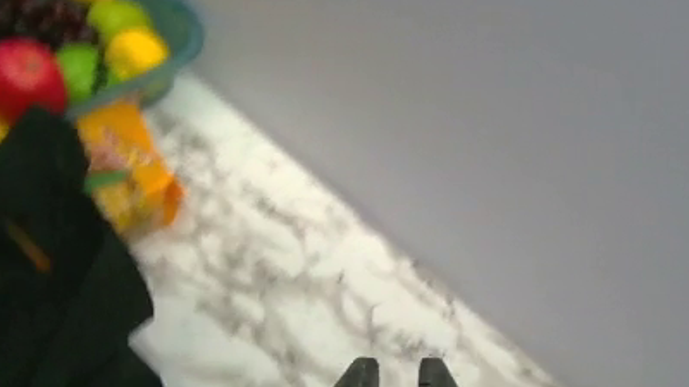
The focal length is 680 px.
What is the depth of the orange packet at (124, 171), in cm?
67.0
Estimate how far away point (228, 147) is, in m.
0.798
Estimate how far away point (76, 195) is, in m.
0.598
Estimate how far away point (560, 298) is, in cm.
72.0
